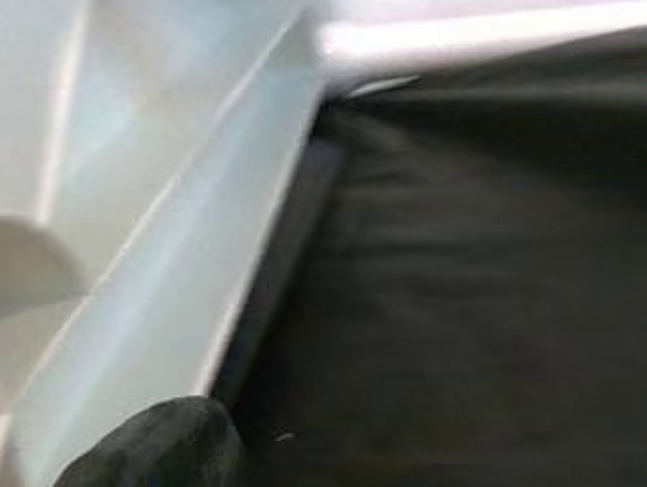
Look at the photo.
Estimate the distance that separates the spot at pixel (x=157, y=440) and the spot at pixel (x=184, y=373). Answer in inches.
Approximately 5.1 in.
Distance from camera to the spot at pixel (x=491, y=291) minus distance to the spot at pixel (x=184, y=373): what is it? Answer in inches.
Approximately 2.9 in.
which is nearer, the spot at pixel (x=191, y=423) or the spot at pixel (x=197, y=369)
The spot at pixel (x=191, y=423).
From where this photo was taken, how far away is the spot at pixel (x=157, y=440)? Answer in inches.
Approximately 3.2 in.
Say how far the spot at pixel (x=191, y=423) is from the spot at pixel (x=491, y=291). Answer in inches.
Approximately 8.2 in.
